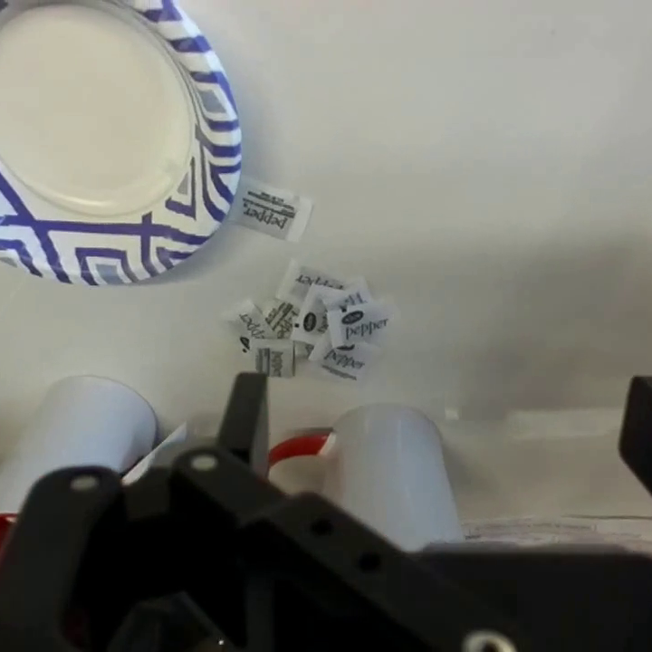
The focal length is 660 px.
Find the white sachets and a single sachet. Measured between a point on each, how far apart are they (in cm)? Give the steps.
White sachets: pixel (322, 321), depth ~ 37.4 cm
Single sachet: pixel (275, 209), depth ~ 33.6 cm
Offset across the image ~ 6.1 cm
Depth offset = 37.4 - 33.6 = 3.8 cm
Total distance = sqrt(offset across the image**2 + depth offset**2) = sqrt(6.1**2 + 3.8**2) = 7.2 cm
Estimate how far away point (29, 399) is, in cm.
42.1
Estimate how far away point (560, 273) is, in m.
0.35
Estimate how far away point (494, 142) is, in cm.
31.2
